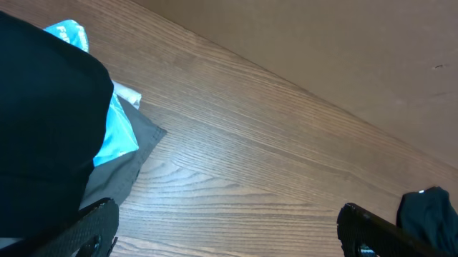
Operator: In the gripper's frame, what is the left/right and up/down move toward the black garment near (56,86)? Use mm.
Robot: 170 to the left, 11 up
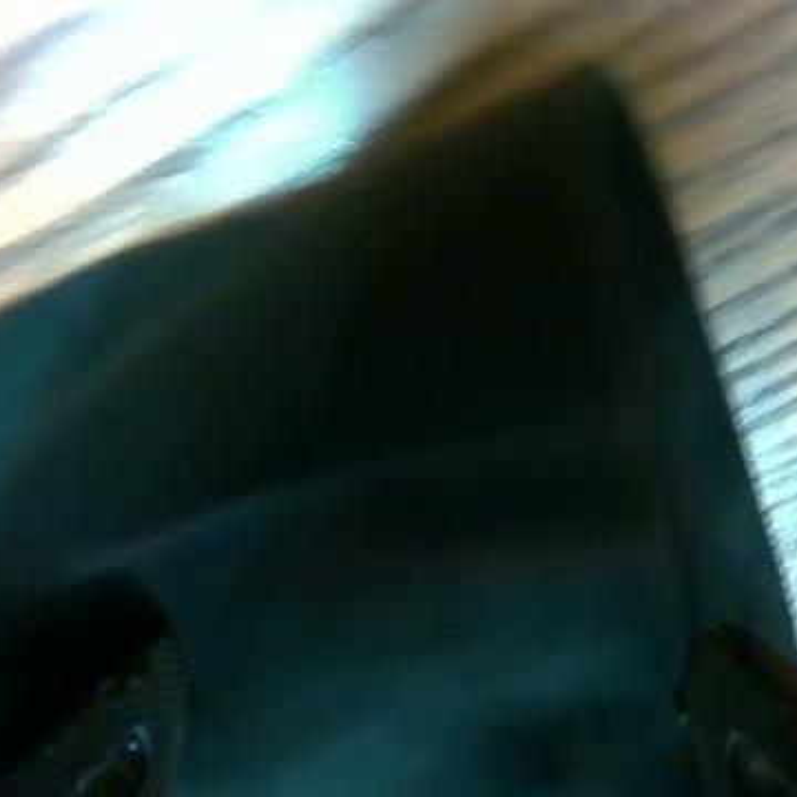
Operator: In the gripper's frame, what is the left/right and up/down move toward the black garment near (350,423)? Use mm.
Robot: 12 to the left, 24 up
